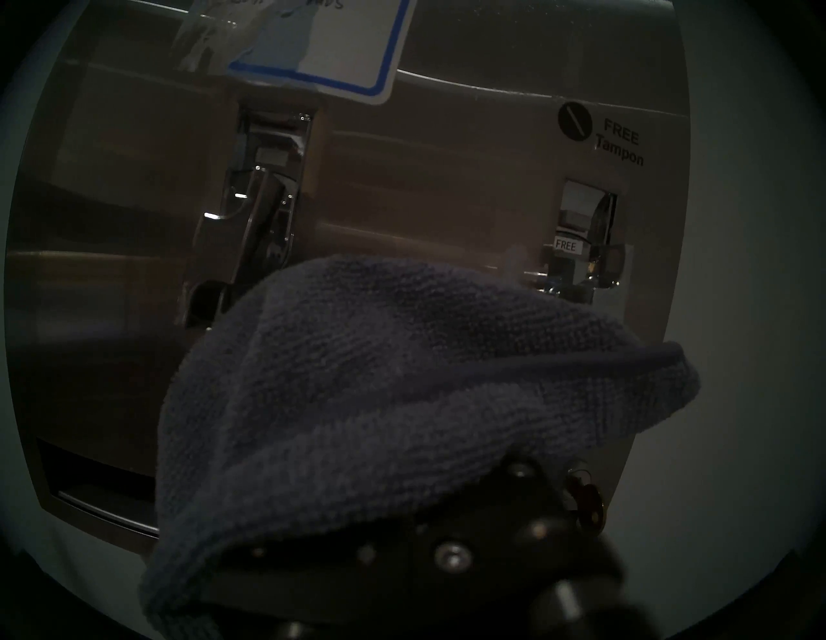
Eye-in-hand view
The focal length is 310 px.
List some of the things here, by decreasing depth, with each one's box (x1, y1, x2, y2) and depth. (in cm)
white paper sign: [553, 235, 584, 255], 11.9 cm
white paper sign: [177, 0, 416, 104], 9.6 cm

